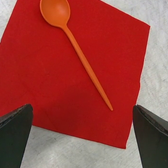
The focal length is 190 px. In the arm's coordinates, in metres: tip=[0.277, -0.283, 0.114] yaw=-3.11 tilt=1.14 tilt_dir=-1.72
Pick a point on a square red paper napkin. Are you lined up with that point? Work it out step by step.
Square red paper napkin: at (33, 65)
Going straight down, the gripper lands at: (58, 115)
Offset right in the image ~ -0.035 m
Offset up in the image ~ 0.059 m
Image right, in the arm's axes = (cos(yaw), sin(yaw)) = (cos(-3.11), sin(-3.11)) = (-1.000, -0.032)
Image up, in the arm's axes = (-sin(yaw), cos(yaw)) = (0.032, -1.000)
Move = offset right * image right + offset up * image up = -0.035 * (-1.000, -0.032) + 0.059 * (0.032, -1.000) = (0.037, -0.058) m
New position = tip + move = (0.277, -0.283) + (0.037, -0.058) = (0.314, -0.341) m
Length of the move = sqrt(0.037**2 + (-0.058)**2) = 0.069 m
Lined up (within 0.02 m)? 0.069 >= 0.02, so no
